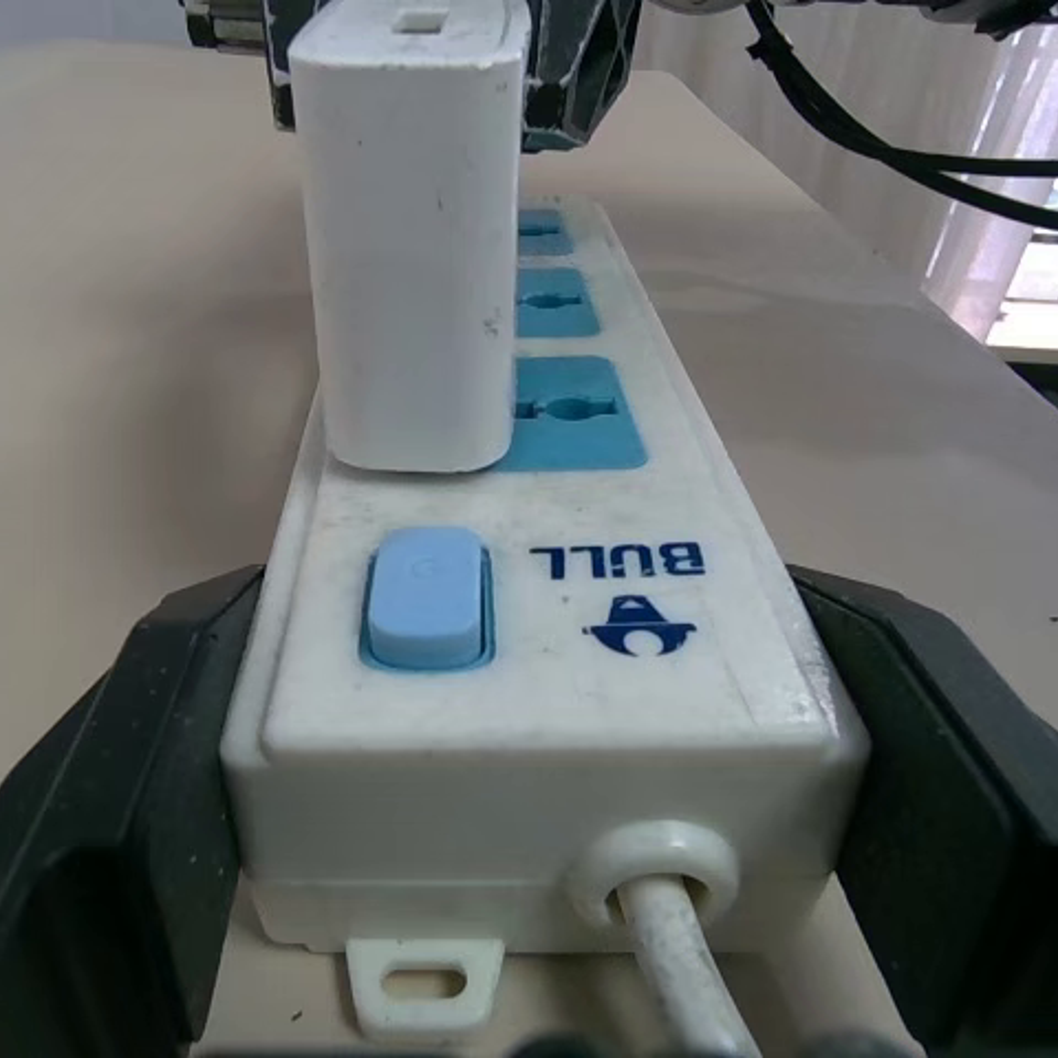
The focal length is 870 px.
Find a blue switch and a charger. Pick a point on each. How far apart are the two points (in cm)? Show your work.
Blue switch: at (424, 598), depth ~ 8.4 cm
Charger: at (411, 241), depth ~ 8.6 cm
Gap across the image ~ 3.5 cm
Depth gap = 8.6 - 8.4 = 0.2 cm
Total distance = sqrt(gap across the image**2 + depth gap**2) = sqrt(3.5**2 + 0.2**2) = 3.5 cm
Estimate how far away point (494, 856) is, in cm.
8.2
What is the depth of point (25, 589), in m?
0.14
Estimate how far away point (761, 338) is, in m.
0.24
